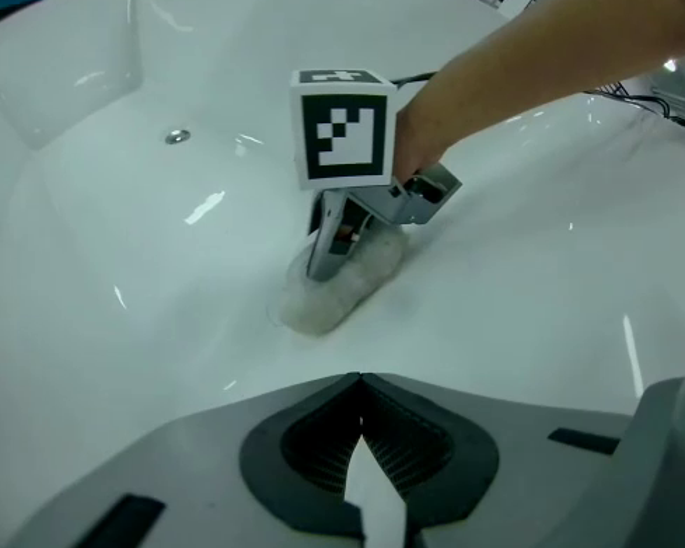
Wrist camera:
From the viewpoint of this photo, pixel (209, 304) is 11.5 inches away.
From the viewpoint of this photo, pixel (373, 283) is 9.6 inches away.
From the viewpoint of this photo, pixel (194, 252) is 12.5 inches away.
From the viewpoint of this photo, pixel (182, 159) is 15.2 inches away.
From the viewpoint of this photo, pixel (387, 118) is 4.4 inches away.
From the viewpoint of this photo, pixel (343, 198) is 6.2 inches away.
